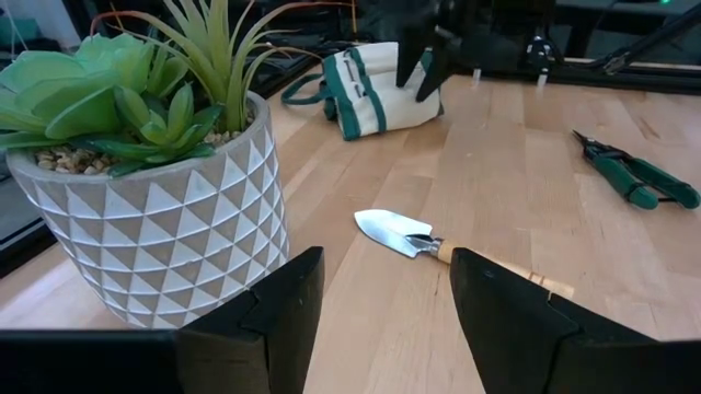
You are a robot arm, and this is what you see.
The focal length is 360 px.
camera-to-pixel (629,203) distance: 33.8 cm
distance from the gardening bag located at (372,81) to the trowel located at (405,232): 21.7 cm
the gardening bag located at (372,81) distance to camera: 43.1 cm
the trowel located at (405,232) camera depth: 30.1 cm
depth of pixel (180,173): 16.1 cm
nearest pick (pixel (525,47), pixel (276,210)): Pixel (276,210)
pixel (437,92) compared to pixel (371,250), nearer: Pixel (371,250)
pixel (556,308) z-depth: 6.8 cm
